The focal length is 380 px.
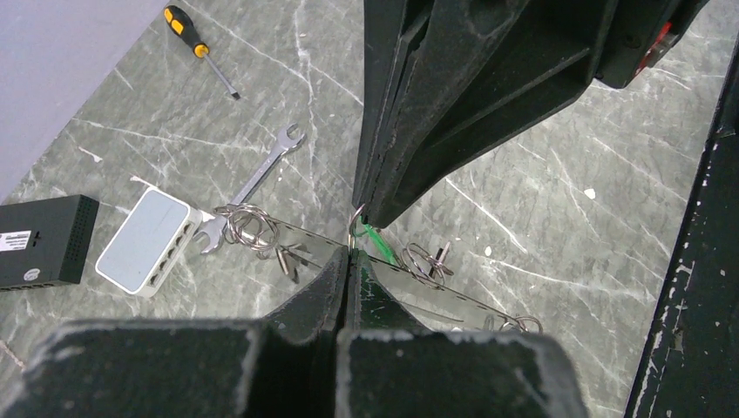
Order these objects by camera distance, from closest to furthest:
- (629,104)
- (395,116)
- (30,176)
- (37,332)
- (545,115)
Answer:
(395,116) → (545,115) → (629,104) → (37,332) → (30,176)

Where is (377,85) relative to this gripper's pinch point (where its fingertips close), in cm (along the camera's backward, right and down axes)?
(5.1, 0.8, -5.0)

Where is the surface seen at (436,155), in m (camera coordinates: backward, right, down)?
(-0.119, 0.021, -0.018)

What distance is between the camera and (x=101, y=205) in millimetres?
446

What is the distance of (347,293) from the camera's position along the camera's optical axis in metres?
0.100

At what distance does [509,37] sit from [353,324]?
0.264 ft

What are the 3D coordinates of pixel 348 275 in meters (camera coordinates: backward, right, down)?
(-0.114, -0.006, 0.019)

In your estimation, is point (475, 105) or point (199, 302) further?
point (199, 302)

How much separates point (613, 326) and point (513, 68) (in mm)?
282

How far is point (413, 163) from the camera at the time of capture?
113 mm

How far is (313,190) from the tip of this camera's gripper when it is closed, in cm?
25.5

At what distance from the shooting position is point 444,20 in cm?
7.4

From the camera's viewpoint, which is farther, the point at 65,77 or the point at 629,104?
the point at 65,77

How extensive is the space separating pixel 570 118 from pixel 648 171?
8.3cm

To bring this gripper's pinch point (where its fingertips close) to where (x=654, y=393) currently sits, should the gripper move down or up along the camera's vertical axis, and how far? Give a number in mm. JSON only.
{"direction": "down", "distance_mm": 117}

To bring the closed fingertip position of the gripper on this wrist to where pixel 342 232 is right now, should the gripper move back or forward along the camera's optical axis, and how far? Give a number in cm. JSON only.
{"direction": "forward", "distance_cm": 22.2}

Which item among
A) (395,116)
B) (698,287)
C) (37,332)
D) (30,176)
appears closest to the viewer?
(395,116)

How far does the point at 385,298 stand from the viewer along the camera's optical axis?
0.095 meters

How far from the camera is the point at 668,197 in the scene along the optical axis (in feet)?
1.059

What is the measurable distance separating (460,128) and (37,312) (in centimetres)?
51.1

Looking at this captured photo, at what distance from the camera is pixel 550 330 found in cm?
30.4

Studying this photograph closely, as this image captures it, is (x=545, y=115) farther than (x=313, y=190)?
No

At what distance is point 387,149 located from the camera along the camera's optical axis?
0.338ft

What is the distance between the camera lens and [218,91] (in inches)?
18.78

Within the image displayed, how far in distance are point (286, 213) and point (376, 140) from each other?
299 mm

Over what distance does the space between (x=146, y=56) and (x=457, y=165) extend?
57.4cm

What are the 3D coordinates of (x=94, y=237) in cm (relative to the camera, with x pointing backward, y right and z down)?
(-43.1, -31.7, 3.0)
